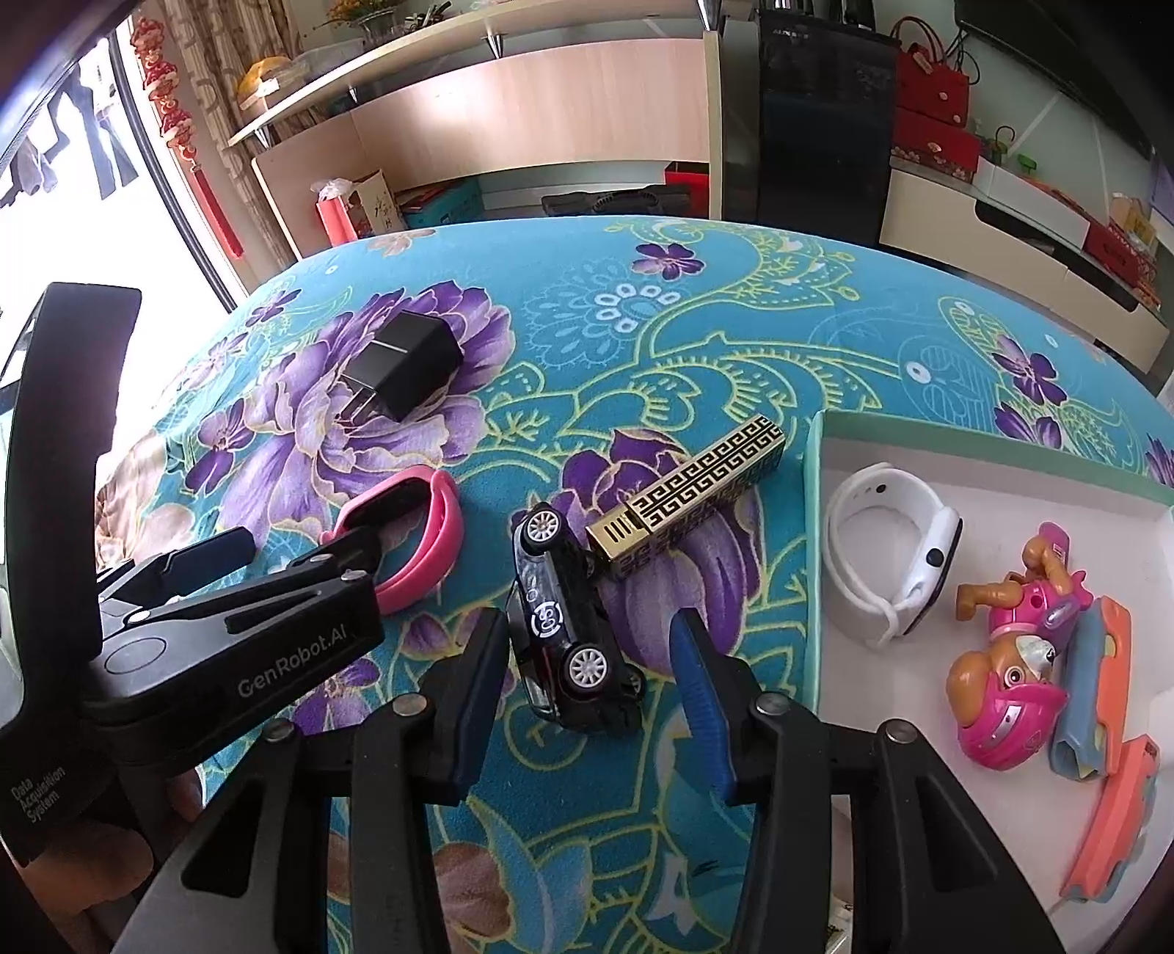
If a robot mixed up left and right and fetched what it thought was the right one of the white smartwatch at pixel (892, 558) and the gold patterned lighter at pixel (698, 478) in this image, which would it bring, the white smartwatch at pixel (892, 558) or the gold patterned lighter at pixel (698, 478)? Format: JSON Answer: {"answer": "the gold patterned lighter"}
Want the white smartwatch at pixel (892, 558) farther from the image centre? Push it from which side, left or right? Format: JSON Answer: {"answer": "left"}
